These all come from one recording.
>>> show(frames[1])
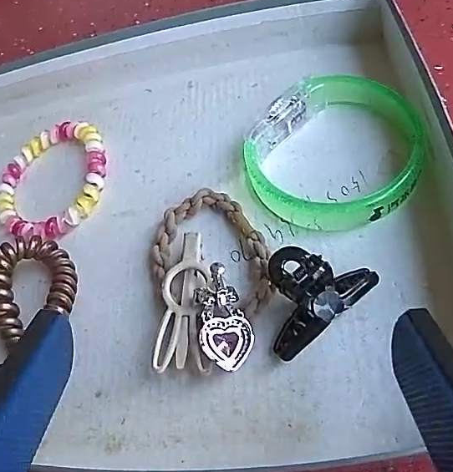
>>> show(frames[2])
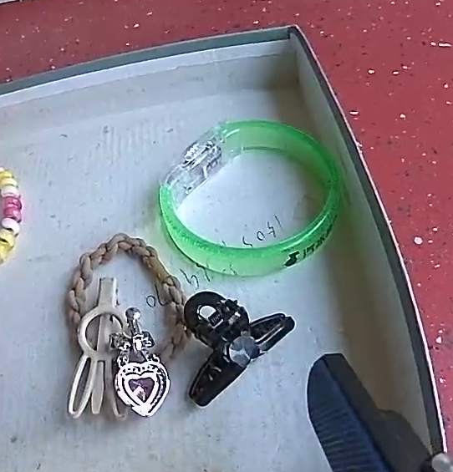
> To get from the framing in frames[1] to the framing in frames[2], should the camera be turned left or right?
Right
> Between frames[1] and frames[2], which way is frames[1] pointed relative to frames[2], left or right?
Left
